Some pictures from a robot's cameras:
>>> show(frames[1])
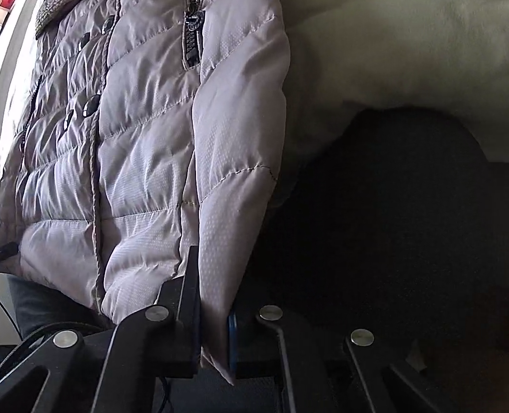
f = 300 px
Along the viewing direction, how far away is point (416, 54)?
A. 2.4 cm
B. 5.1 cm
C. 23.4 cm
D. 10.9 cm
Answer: D.
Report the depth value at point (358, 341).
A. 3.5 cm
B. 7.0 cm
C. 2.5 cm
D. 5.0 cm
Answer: B.
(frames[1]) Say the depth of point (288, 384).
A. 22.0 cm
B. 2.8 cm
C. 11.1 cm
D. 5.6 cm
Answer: D.
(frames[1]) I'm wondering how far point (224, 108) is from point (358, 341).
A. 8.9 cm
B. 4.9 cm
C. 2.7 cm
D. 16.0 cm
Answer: A.
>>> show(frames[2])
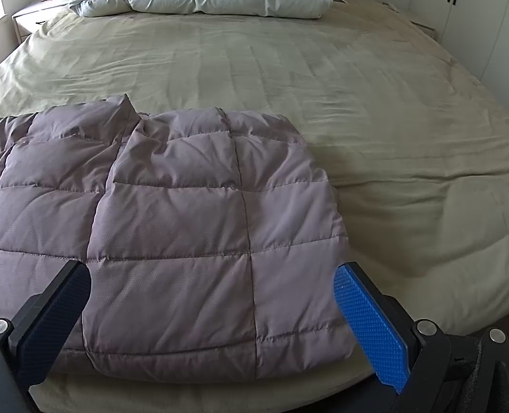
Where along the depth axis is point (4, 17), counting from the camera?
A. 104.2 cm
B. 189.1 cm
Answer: A.
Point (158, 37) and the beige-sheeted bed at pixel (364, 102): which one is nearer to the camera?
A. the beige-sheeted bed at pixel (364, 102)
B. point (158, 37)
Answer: A.
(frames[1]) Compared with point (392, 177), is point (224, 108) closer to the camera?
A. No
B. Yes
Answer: B.
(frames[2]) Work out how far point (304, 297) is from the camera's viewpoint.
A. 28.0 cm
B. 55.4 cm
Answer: A.
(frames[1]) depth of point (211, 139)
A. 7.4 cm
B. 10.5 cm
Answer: B.
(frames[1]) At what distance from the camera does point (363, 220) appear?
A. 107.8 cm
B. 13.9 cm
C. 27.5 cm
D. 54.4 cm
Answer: B.
